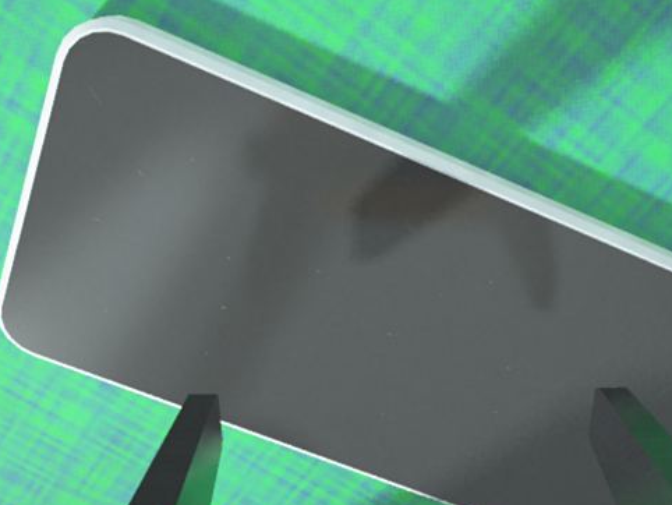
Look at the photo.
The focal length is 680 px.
Estimate the camera's range to the surface at (123, 50). In cm, please. Just the number.
Answer: 11.8
Between the surface at (432, 6) and the surface at (604, 328), how far is it, in cm? Just the number.
Answer: 7.2
Compute the depth of the phone at (359, 288) in camera coordinates. In cm, please. Just the number.
Answer: 13.5
What's the camera depth reading for the surface at (432, 6), in cm? Just the number.
Answer: 12.0
